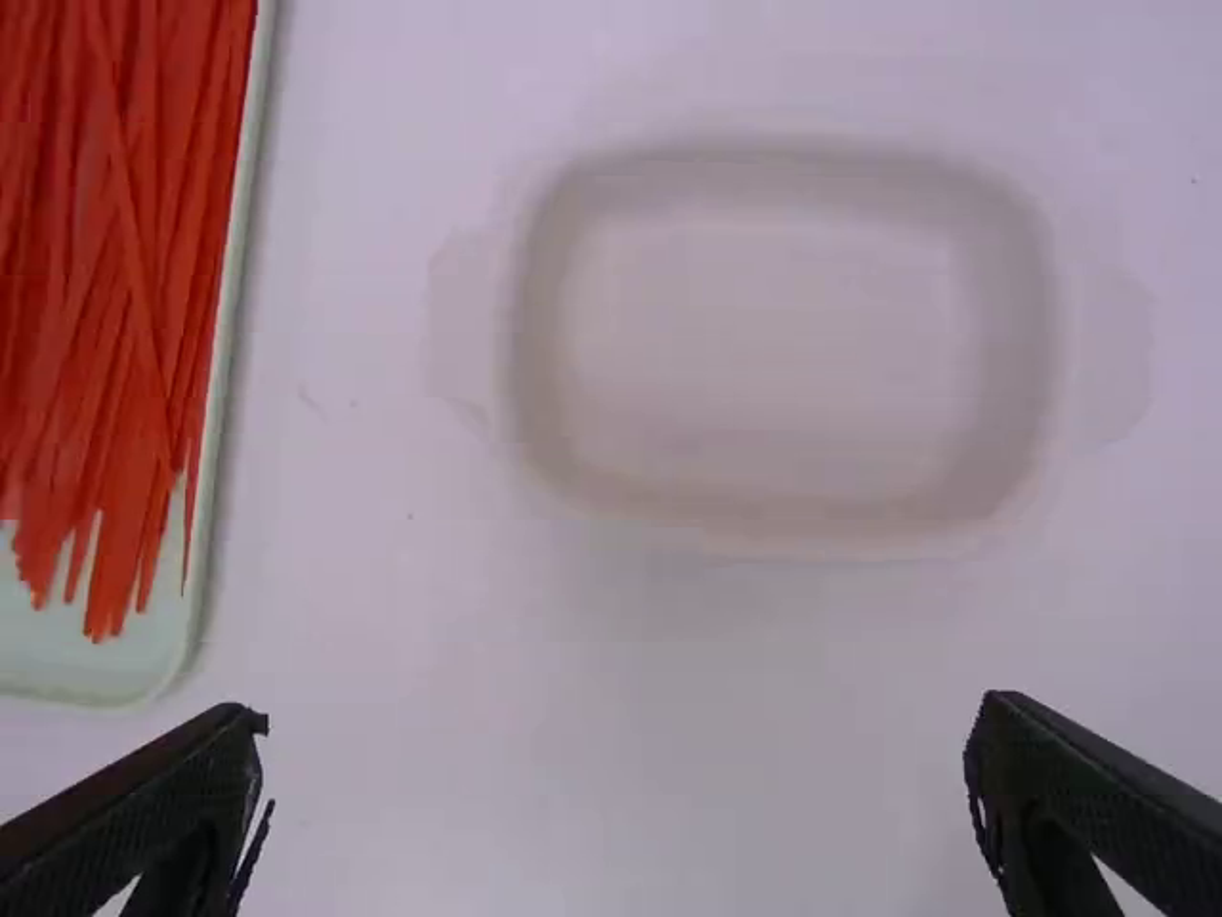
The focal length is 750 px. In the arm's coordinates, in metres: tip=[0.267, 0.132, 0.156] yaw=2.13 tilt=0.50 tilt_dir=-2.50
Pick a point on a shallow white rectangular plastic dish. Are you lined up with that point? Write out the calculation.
Shallow white rectangular plastic dish: pixel (781, 333)
Going straight down, the gripper lands at: (643, 582)
Error right in the image ≈ 0.054 m
Error up in the image ≈ 0.096 m
Image right, in the arm's axes = (cos(yaw), sin(yaw)) = (cos(2.13), sin(2.13)) = (-0.531, 0.848)
Image up, in the arm's axes = (-sin(yaw), cos(yaw)) = (-0.848, -0.531)
Move = error right × image right + error up × image up = 0.054 × (-0.531, 0.848) + 0.096 × (-0.848, -0.531) = (-0.110, -0.005) m
New position = tip + move = (0.267, 0.132) + (-0.110, -0.005) = (0.157, 0.127) m
Distance to move = √((-0.110)² + (-0.005)²) = 0.110 m
Lined up (within 0.02 m)? 0.110 ≥ 0.02, so no
